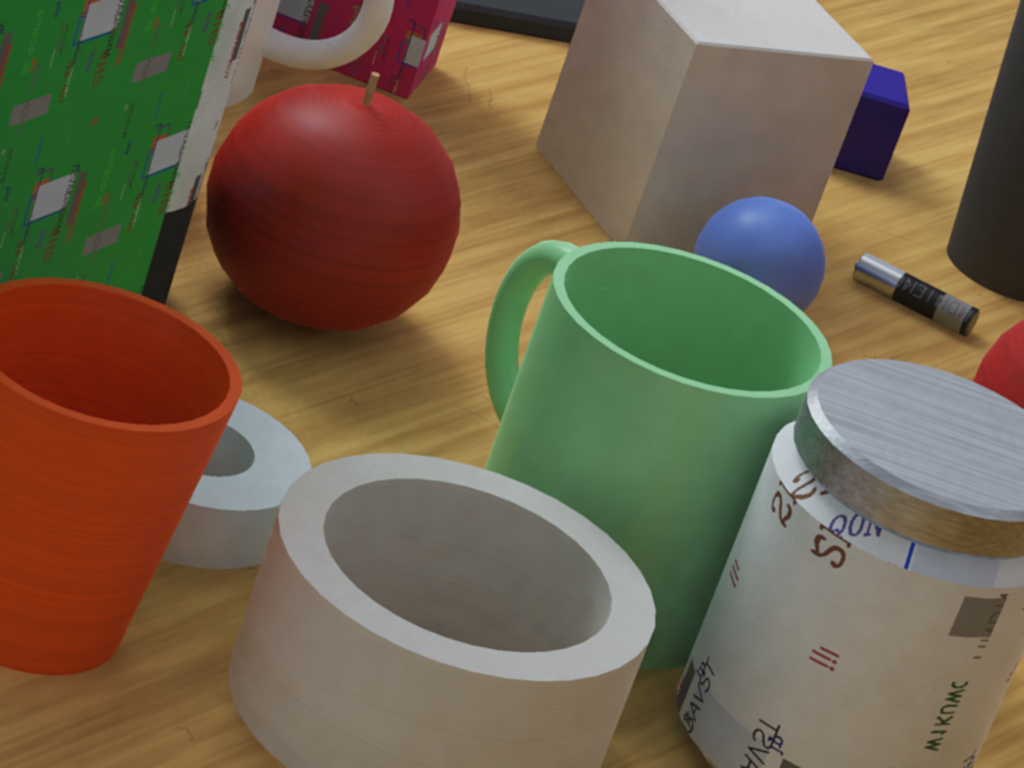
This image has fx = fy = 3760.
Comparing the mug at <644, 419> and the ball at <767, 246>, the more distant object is the ball.
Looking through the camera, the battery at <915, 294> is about 127.0 centimetres away.
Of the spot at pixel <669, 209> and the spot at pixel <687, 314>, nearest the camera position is the spot at pixel <687, 314>.
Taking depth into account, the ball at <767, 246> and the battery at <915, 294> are 9.1 centimetres apart.
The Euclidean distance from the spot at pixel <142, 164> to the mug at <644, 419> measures 15.3 centimetres.
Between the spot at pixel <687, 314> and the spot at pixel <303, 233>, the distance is 11.9 centimetres.
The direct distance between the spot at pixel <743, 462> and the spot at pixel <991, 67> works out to 54.1 centimetres.
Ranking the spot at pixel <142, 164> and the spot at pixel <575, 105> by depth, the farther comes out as the spot at pixel <575, 105>.
